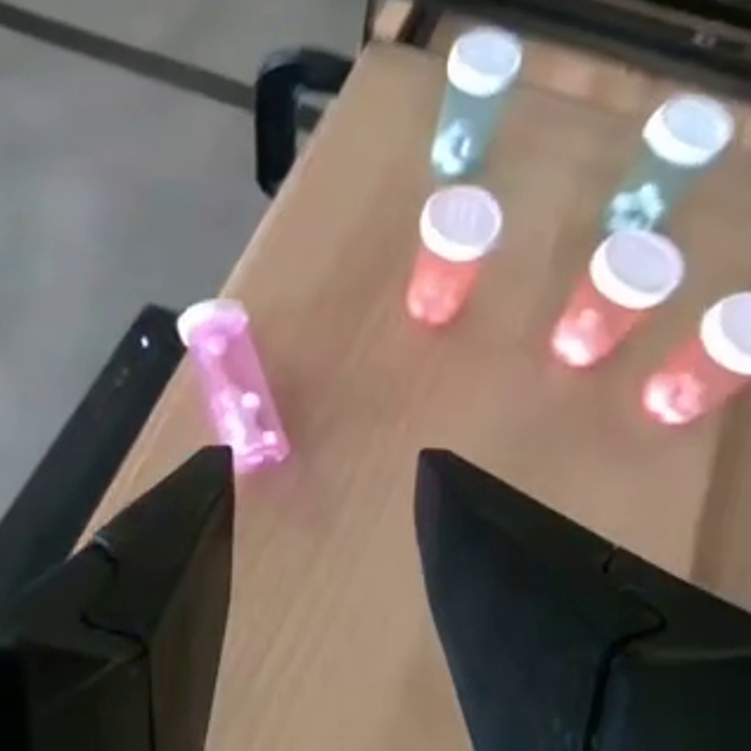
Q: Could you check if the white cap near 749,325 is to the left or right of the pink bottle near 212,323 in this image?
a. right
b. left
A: a. right
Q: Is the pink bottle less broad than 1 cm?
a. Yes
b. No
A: b. No
